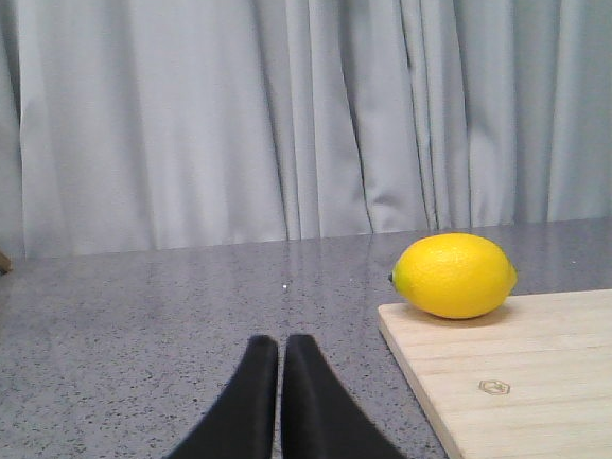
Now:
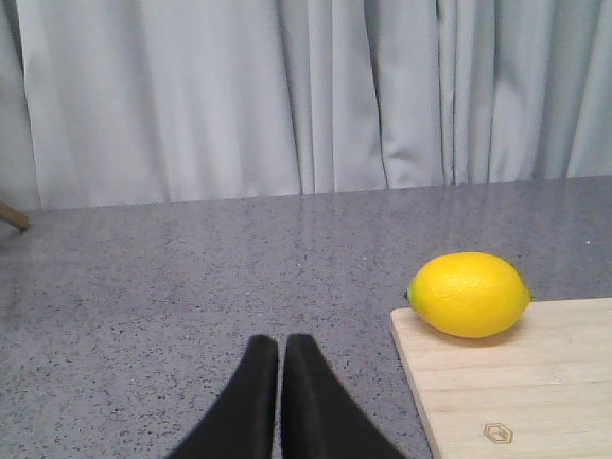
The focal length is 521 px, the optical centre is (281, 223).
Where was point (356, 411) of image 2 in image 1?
on the gripper
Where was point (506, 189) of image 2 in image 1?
[489, 229]
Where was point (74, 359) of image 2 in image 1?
[43, 362]
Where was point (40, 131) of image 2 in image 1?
[31, 177]
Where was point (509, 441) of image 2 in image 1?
[506, 392]
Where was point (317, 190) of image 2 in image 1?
[303, 235]
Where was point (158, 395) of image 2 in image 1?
[130, 386]
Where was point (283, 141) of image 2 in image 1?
[269, 186]
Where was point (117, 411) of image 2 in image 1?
[84, 400]
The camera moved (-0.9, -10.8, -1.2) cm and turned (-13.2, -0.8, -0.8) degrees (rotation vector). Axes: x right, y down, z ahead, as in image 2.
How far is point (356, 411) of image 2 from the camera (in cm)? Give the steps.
Match in image 1: it moves with the camera, so can't triangulate
Depth ~ 8.1 cm
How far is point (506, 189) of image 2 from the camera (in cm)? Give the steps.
Match in image 1: (489, 229)
Lens distortion: small
Corrected for the turn = (489, 229) rotated by (13.2, 0.8, 0.8) degrees = (503, 110)
Parallax in y = 110 - 189 = -79 px
Pixels from centre = 110 - 223 = -113 px
Depth = (focal length * move down - pixels from centre * move ahead) / parallax = (521 * (-10.8) - (-113) * (-1.2)) / (-79) = (-5626.8 - 135.6) / (-79) = -5762.4 / (-79) = 72.9 cm
